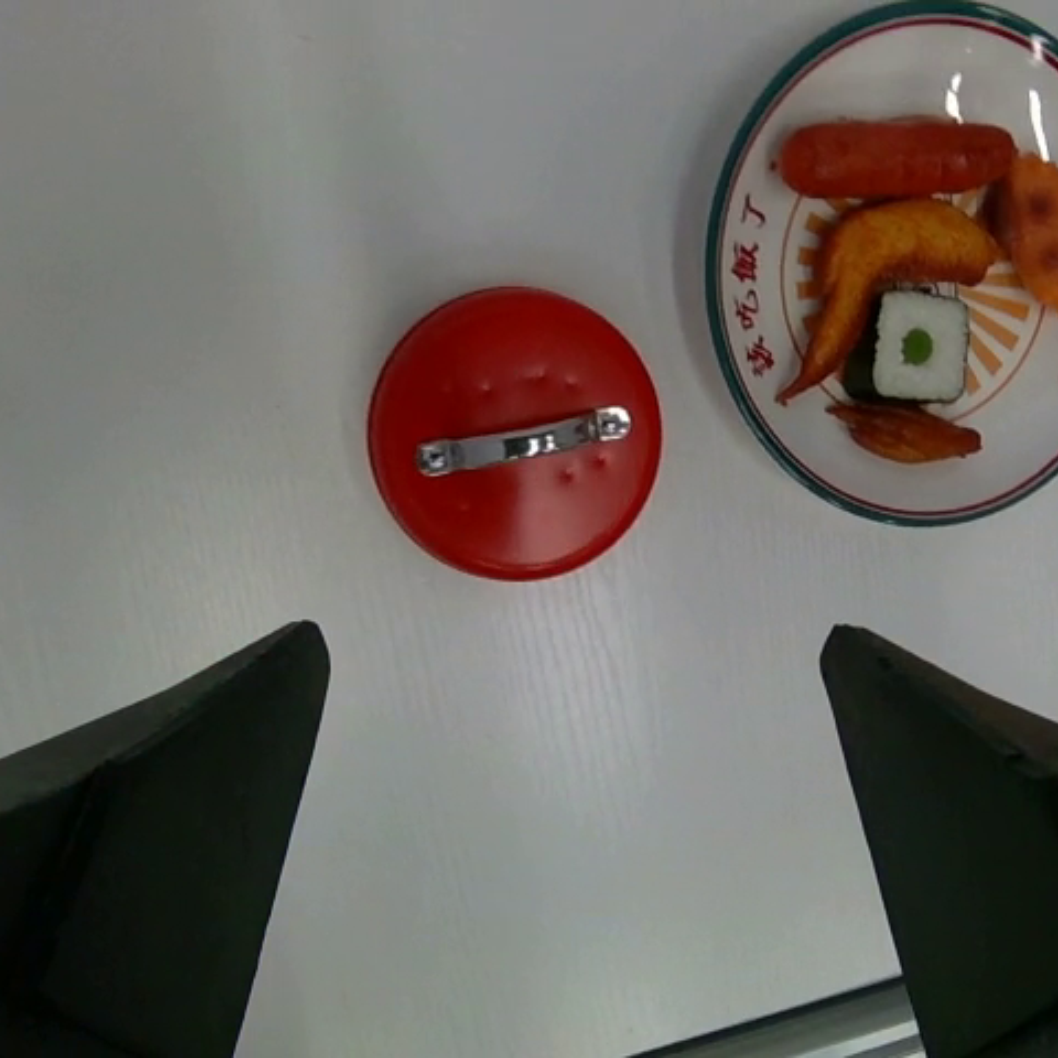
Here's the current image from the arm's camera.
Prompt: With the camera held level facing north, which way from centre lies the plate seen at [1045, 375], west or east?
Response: east

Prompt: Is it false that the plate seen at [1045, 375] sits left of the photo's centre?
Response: yes

